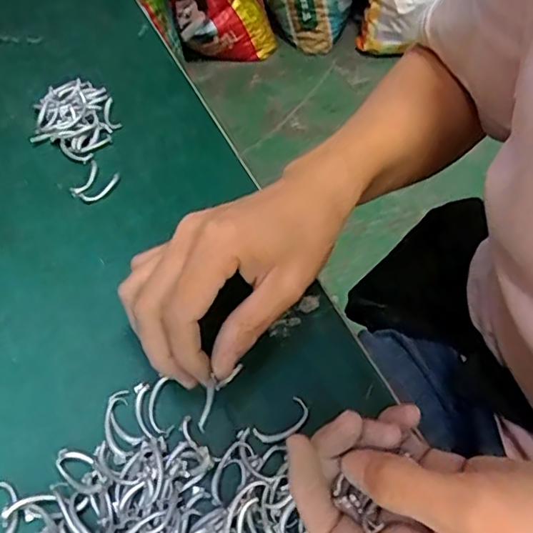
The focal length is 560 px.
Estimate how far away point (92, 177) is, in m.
0.372
